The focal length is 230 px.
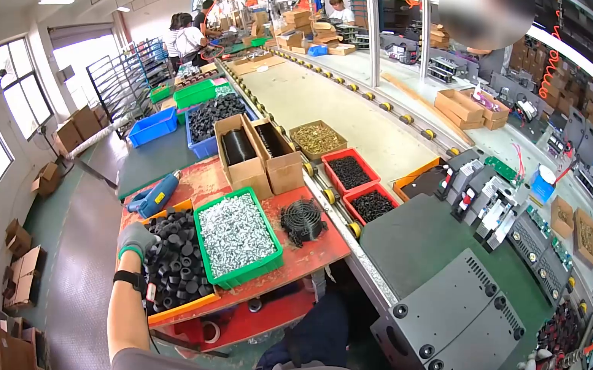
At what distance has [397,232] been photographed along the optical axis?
0.526 meters

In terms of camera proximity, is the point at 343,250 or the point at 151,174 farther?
the point at 151,174

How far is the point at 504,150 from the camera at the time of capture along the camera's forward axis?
0.700m

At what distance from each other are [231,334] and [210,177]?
62.8 centimetres

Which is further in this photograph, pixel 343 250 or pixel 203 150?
pixel 203 150

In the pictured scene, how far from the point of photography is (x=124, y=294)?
28.0cm

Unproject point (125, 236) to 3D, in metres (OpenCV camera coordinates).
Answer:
(-0.353, 0.107, 0.381)

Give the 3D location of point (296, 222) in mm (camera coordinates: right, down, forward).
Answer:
(-1, 89, 550)

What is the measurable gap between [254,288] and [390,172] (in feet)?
1.994

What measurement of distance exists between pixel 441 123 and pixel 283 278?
2.922 feet

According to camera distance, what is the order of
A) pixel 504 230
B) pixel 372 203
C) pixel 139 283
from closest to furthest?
pixel 139 283
pixel 504 230
pixel 372 203

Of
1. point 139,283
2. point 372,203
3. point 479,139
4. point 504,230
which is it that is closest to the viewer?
point 139,283

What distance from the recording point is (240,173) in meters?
0.627

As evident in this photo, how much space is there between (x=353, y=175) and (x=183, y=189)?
1.994 feet

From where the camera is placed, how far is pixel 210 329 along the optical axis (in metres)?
0.749

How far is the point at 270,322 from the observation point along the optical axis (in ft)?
2.637

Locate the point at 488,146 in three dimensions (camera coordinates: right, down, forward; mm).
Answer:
(812, -165, 727)

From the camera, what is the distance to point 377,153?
0.888 metres

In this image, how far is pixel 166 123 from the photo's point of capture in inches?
41.52

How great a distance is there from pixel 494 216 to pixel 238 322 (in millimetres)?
952

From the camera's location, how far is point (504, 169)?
510 mm

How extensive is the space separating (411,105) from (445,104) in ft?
0.623

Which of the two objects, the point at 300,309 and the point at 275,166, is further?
the point at 300,309
